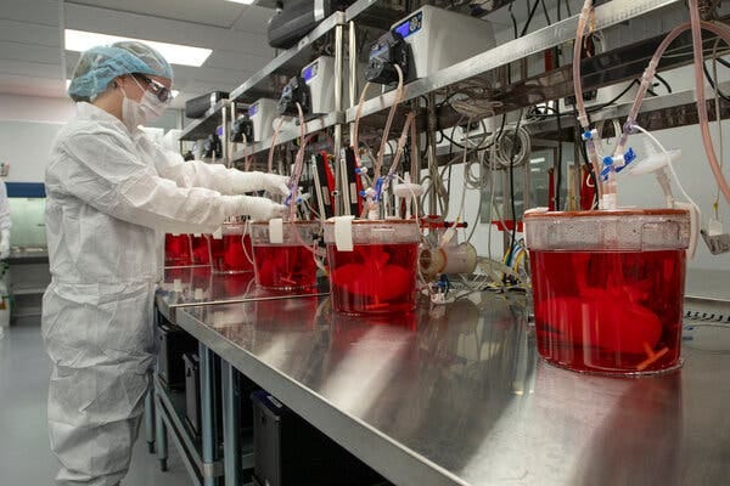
> Roughly how long would you say the blue hairnet cap is?
A: 0.27m B: 0.15m C: 0.81m D: 0.47m
A
> Compute the depth of the face mask in camera coordinates.
A: 0.44m B: 2.02m C: 4.31m D: 0.95m
B
> Distance of the blue hairnet cap from the lens?
A: 1.13m B: 3.41m C: 1.96m
C
> Estimate the real-world distance between the blue hairnet cap at <114, 67> and the face mask at <140, 108>.
A: 0.23m B: 0.13m
B
